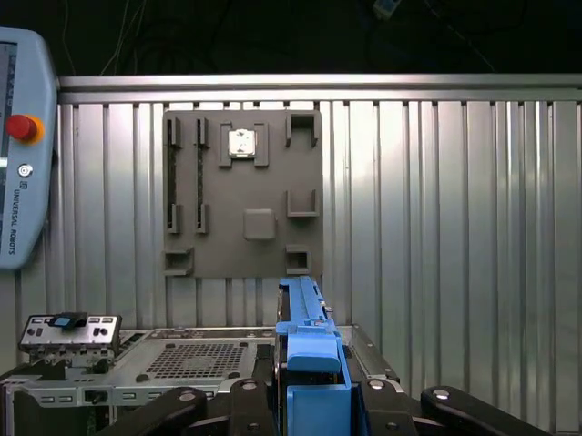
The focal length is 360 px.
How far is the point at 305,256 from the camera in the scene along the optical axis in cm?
44.9

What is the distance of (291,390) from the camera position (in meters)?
0.111

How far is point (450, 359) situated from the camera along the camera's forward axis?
48.3 centimetres

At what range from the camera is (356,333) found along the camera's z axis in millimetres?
443

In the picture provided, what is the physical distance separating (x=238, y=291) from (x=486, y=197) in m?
0.359

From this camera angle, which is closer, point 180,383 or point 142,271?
point 180,383

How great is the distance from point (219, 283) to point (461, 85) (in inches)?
16.60

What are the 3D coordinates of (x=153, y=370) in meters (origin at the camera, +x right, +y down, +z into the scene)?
(-0.129, 0.143, 0.332)

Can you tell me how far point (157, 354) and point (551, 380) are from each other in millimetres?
517

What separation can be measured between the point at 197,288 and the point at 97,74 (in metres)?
1.203

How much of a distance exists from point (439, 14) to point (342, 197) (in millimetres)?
1225

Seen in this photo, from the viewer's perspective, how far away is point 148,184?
0.476 metres

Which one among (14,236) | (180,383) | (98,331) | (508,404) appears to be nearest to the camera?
(180,383)

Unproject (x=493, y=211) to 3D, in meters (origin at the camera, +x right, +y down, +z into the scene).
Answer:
(0.275, -0.009, 0.487)

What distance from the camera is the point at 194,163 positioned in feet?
1.532

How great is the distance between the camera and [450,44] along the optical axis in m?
1.341

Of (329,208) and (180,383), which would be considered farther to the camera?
(329,208)

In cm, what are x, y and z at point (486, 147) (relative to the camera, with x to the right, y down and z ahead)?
(26.6, -9.7, 48.8)

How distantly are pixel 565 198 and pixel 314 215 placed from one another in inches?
13.93

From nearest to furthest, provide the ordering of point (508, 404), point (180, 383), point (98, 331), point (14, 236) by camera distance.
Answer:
point (180, 383), point (98, 331), point (14, 236), point (508, 404)

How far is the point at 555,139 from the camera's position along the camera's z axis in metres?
0.491

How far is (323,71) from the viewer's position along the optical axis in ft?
4.361

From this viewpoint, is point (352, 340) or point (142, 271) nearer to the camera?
point (352, 340)
